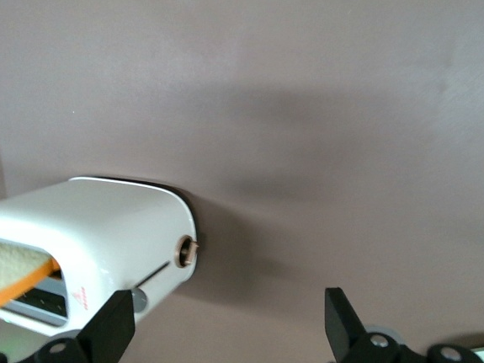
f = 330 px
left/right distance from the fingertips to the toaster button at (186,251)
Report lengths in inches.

left: 2.8

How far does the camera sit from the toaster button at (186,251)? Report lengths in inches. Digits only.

15.5

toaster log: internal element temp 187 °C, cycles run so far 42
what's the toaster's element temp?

The toaster's element is at 187 °C.

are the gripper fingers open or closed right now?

They're open, with a wide gap between them.

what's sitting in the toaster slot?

a slice of bread

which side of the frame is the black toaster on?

The toaster is on the left, but it's white, not black.

